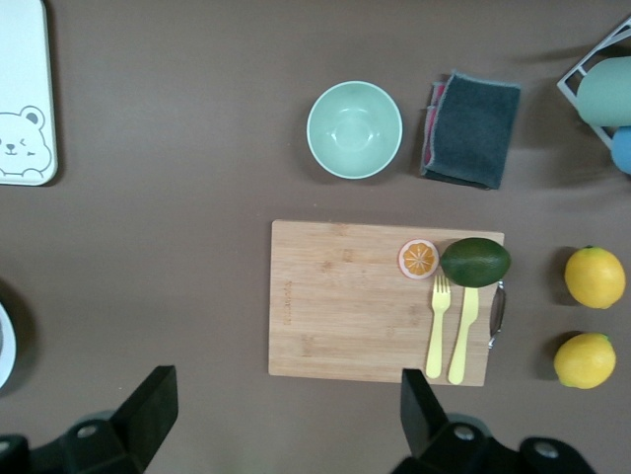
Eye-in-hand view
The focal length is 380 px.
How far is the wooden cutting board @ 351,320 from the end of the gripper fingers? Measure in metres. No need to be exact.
0.42 metres

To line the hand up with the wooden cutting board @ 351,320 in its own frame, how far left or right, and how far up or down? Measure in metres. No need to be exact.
0.06 metres to the right; 0.11 metres down

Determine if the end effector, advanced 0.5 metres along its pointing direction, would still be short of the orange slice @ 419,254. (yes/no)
no

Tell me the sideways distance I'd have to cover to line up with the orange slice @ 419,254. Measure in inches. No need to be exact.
6 inches to the right

